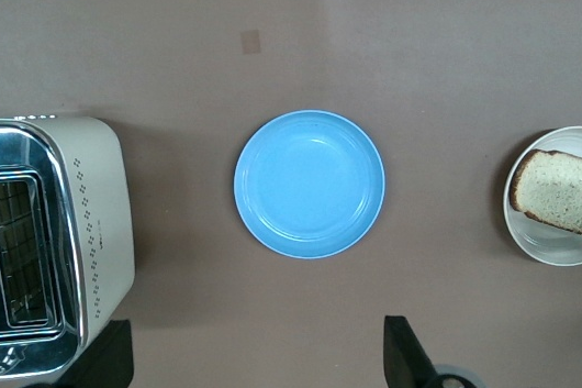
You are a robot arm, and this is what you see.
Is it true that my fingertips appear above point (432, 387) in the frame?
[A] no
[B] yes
[B] yes
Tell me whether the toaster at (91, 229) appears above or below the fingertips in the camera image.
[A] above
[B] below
[A] above
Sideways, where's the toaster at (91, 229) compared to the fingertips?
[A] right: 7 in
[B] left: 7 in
[B] left: 7 in
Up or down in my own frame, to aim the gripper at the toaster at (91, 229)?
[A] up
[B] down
[B] down
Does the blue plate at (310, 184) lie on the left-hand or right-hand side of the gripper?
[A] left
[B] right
[B] right
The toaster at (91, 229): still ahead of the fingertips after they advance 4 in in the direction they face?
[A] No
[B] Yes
[B] Yes
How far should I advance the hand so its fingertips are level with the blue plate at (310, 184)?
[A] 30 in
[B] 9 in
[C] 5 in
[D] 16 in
[D] 16 in
